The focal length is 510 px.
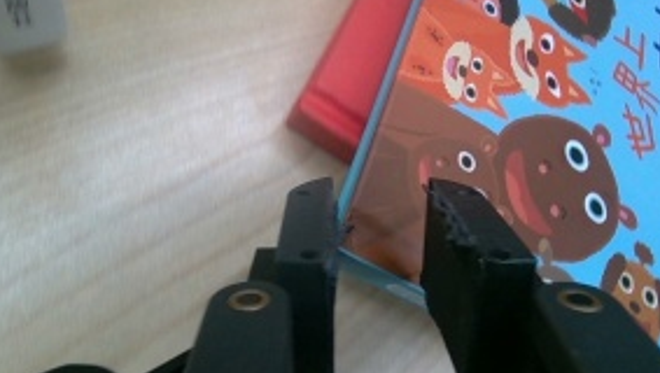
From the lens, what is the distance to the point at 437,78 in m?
0.134

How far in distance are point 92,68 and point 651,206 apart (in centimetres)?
16.5

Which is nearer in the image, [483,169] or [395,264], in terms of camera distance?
[395,264]

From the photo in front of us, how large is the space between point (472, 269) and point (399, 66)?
6.9 centimetres

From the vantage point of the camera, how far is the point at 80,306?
0.102 metres

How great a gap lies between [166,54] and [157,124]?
19 mm

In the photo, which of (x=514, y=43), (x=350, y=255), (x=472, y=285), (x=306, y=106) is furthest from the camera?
(x=514, y=43)

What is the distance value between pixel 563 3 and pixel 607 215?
77mm

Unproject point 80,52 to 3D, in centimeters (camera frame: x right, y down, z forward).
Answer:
(-5.7, -3.1, 11.8)

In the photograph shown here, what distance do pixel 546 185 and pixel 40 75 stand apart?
12.8 centimetres

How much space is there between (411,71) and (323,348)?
0.080 metres

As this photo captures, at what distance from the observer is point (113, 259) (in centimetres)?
10.7

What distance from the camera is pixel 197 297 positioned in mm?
112

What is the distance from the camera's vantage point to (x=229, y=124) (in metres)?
0.128

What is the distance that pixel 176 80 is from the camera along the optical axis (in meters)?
0.126

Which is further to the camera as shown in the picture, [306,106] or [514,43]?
[514,43]

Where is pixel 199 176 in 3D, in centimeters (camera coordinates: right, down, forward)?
(-3.1, -0.2, 12.1)

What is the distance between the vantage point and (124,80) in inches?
4.74

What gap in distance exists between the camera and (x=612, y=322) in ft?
0.211

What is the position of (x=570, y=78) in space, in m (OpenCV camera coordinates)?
(0.077, -0.035, 0.164)

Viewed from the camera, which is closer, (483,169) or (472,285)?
(472,285)

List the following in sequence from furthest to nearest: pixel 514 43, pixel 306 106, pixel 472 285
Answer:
pixel 514 43 > pixel 306 106 > pixel 472 285

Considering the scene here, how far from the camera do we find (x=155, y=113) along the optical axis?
121 millimetres
